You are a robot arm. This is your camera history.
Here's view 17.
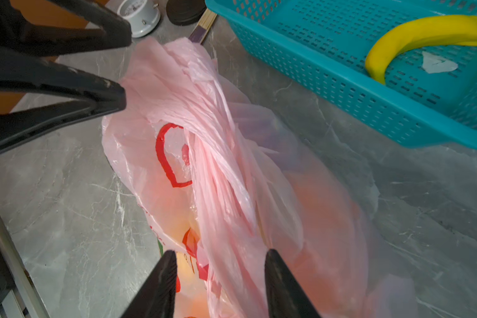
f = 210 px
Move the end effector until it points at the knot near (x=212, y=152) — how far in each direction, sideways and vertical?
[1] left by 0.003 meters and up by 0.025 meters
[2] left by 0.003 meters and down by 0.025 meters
[1] left by 0.003 meters and up by 0.025 meters

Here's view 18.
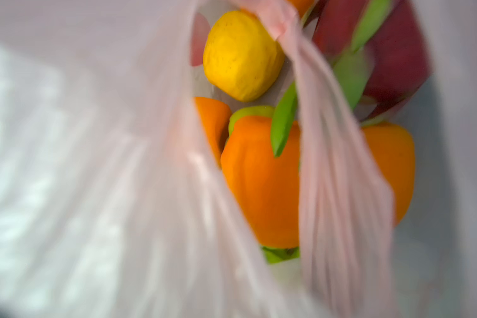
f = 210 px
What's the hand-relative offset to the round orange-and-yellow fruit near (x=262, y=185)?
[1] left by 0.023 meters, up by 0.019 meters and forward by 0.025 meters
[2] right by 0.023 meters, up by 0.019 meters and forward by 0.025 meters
[2] right by 0.023 meters, up by 0.019 meters and forward by 0.025 meters

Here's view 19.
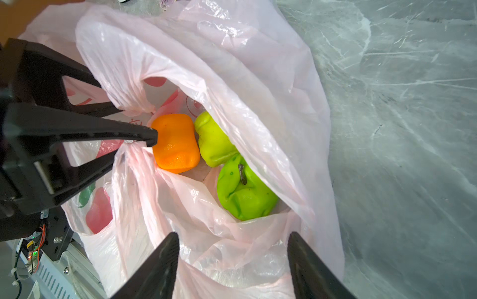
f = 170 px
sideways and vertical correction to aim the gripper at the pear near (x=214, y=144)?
Left by 0.018 meters and up by 0.006 meters.

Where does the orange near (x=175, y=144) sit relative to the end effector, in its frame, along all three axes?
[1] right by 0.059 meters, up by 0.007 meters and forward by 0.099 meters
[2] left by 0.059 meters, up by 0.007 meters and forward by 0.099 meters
[2] left by 0.059 meters, up by 0.007 meters and forward by 0.099 meters

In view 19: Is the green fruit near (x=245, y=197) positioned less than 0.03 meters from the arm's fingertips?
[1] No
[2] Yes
[1] No

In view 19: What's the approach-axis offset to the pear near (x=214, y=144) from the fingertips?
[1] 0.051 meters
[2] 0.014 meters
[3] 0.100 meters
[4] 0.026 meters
[3] 0.100 meters

